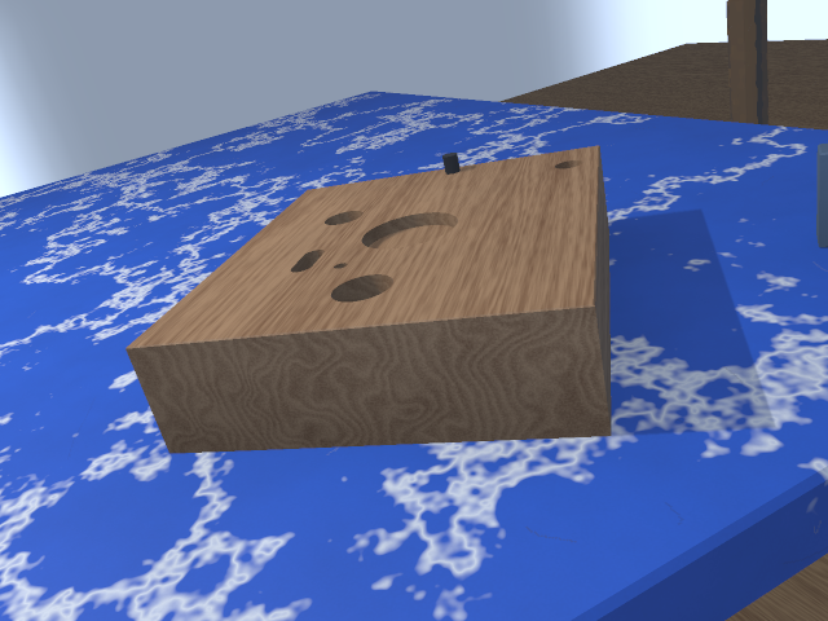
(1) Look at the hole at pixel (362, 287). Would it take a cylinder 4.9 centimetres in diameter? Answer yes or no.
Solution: no
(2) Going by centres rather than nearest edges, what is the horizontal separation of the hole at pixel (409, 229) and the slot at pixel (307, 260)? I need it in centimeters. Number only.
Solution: 4.4
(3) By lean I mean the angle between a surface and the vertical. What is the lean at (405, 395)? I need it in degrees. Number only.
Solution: 0
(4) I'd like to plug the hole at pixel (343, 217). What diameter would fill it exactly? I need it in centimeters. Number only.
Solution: 1.9
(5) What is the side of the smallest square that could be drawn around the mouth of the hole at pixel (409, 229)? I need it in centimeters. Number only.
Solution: 4.1
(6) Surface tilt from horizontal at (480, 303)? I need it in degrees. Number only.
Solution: 0
